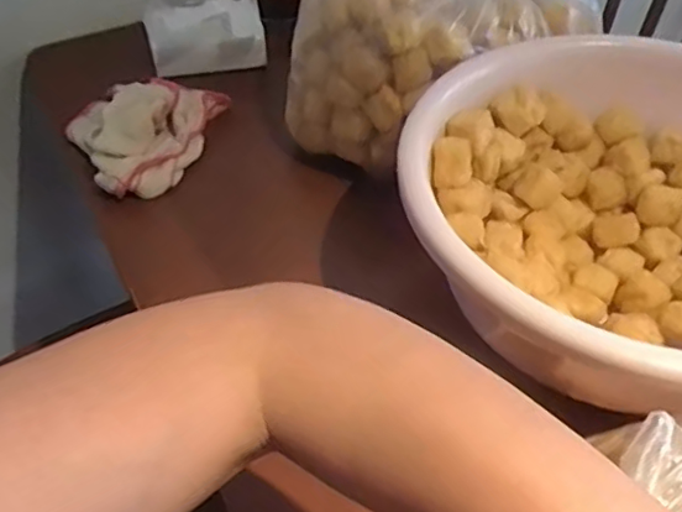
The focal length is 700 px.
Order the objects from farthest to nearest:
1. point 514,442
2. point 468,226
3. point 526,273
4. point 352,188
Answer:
point 352,188, point 468,226, point 526,273, point 514,442

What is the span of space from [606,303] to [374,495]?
34.1cm

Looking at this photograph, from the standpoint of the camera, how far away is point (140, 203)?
646 mm

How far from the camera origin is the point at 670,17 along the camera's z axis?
88.0 centimetres

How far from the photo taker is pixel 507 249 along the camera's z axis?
1.527 feet

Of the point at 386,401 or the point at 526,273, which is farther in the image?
the point at 526,273

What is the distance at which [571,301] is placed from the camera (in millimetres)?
504

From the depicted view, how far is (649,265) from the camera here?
552 mm

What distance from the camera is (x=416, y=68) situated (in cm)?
57.0

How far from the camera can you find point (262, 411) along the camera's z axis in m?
0.237

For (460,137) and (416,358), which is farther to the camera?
(460,137)

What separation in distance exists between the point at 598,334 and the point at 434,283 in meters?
0.329

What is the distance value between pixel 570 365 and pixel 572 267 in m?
0.135

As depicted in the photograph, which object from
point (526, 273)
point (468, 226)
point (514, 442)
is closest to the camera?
point (514, 442)

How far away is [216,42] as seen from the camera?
0.717 metres

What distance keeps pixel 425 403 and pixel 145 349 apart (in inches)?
3.81

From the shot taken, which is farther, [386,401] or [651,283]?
[651,283]

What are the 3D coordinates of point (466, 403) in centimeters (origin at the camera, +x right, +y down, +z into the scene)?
(4.3, 5.0, 23.8)

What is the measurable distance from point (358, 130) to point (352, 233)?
100mm

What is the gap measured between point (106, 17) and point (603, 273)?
635 mm

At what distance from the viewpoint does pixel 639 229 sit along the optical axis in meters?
0.554

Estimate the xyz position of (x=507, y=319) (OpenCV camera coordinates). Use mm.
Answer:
(100, 38, 420)

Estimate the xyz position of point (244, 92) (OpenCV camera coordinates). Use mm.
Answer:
(-110, -186, 793)
